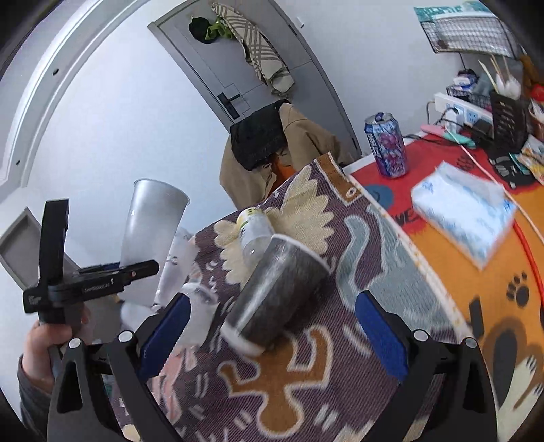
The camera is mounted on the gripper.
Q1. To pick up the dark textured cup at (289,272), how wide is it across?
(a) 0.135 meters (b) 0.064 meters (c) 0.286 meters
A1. b

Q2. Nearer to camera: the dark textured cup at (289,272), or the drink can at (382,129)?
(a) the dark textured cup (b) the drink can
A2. a

